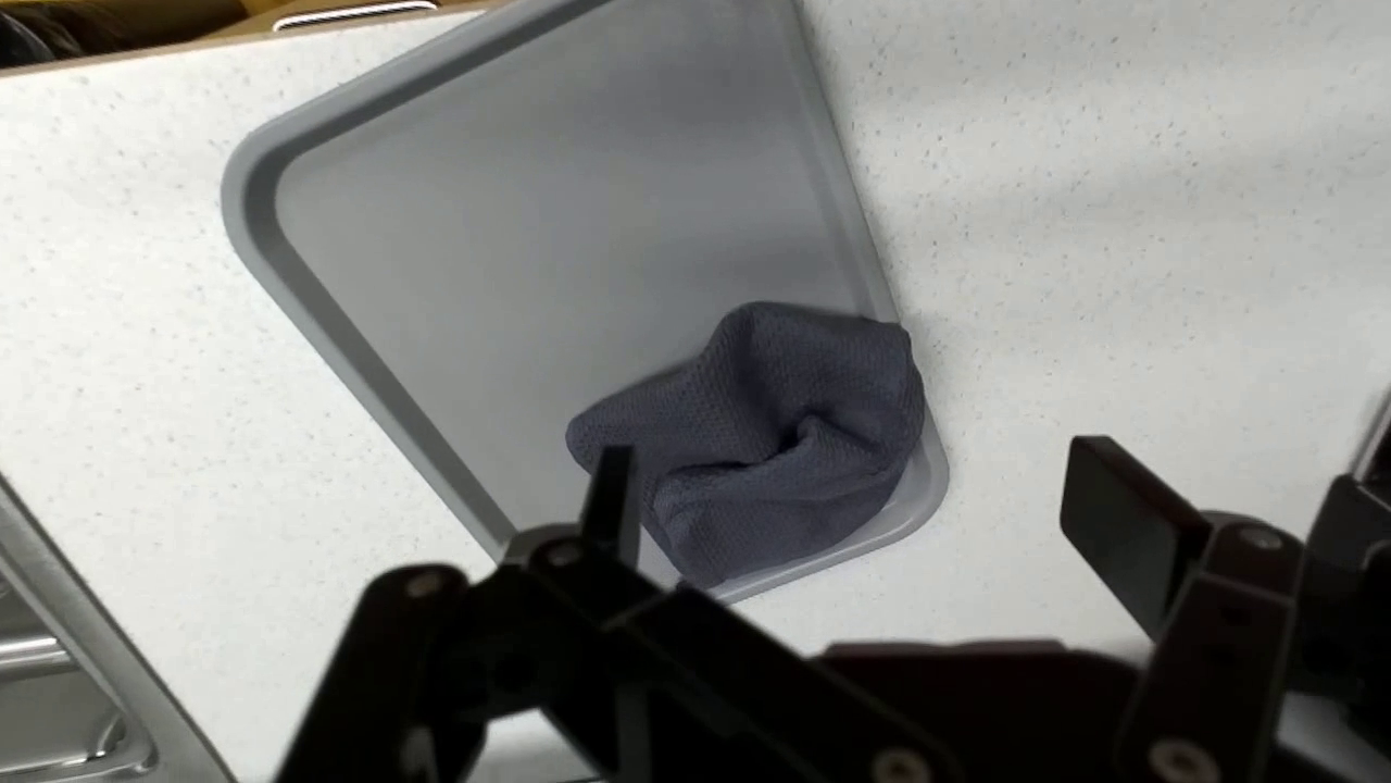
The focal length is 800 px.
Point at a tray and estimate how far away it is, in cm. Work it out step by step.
Pixel: (489, 239)
Edge pixels: (331, 365), (829, 115)
Size in pixels = sqrt((829 - 331)**2 + (365 - 115)**2) = 557 px
Physical size ~ 29.7 cm
Depth = focal length * physical size / size in pixels = 800 * 29.7 / 557 = 42.7 cm
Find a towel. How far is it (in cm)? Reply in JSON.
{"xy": [782, 424], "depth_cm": 49.8}
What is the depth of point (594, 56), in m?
0.38
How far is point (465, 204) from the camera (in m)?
0.41
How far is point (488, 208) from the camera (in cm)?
41.3
